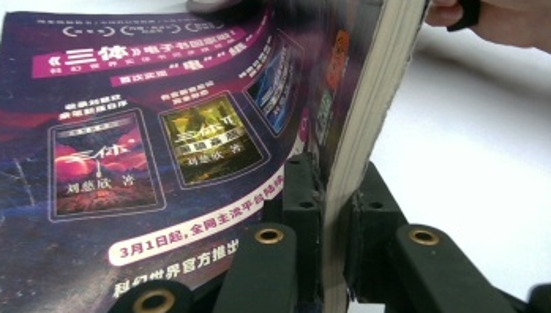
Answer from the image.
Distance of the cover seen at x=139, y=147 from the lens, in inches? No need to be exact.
Roughly 6 in from the viewpoint.
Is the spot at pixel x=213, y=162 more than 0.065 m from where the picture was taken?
Yes.
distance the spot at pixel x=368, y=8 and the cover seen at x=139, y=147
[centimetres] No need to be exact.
My estimate is 13 cm.
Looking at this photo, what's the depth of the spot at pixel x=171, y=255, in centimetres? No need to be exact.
13 cm or so.
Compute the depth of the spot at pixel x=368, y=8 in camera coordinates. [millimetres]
About 70 mm from the camera.
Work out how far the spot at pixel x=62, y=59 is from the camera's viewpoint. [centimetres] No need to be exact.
It's roughly 21 cm from the lens.
